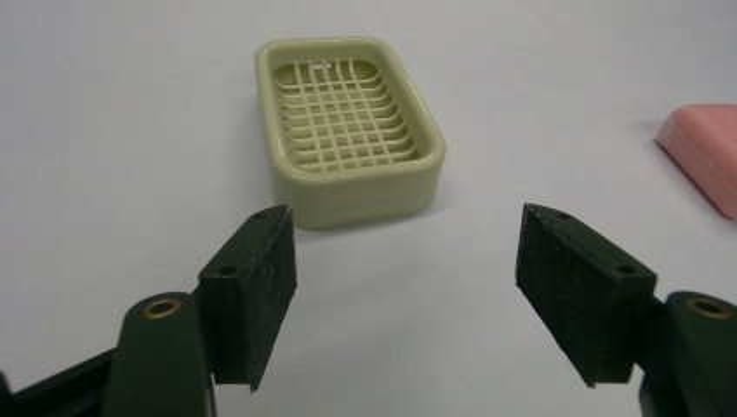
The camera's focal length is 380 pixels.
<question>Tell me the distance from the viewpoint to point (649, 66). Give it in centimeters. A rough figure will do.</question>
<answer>Around 32 centimeters</answer>
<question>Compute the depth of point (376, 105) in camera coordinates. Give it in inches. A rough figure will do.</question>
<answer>Around 9 inches</answer>
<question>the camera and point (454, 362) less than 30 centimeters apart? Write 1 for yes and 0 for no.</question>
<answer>1</answer>
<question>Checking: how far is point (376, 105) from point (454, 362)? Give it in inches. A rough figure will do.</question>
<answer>Around 6 inches</answer>
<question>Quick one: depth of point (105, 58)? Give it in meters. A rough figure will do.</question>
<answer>Around 0.26 meters</answer>
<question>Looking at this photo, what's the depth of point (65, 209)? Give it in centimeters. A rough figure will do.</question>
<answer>Around 18 centimeters</answer>
